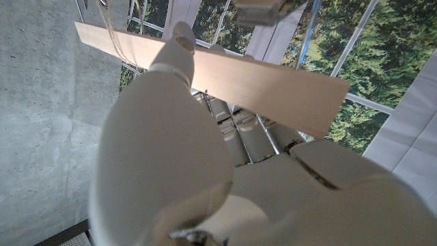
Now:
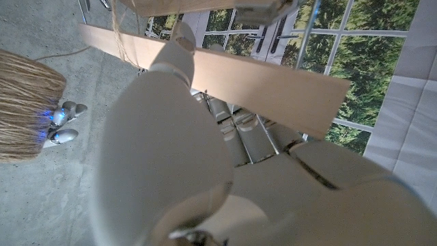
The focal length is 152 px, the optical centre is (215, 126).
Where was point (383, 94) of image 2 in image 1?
[417, 71]
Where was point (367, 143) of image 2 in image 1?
[382, 126]
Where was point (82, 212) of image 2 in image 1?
[77, 166]
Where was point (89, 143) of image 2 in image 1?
[76, 97]
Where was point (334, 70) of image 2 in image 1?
[366, 33]
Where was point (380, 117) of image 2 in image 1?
[405, 98]
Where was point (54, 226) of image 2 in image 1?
[49, 177]
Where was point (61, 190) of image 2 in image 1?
[51, 144]
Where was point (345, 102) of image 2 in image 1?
[368, 77]
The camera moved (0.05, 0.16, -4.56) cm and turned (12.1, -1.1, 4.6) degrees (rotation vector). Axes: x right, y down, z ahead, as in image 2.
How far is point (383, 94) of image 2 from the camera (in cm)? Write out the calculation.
Match in image 1: (417, 71)
Lens distortion: small, but non-square pixels can throw off triangulation
Depth ≈ 33.3 cm
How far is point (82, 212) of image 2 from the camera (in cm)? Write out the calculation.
Match in image 1: (77, 166)
Lens distortion: small, but non-square pixels can throw off triangulation
Depth ≈ 88.8 cm
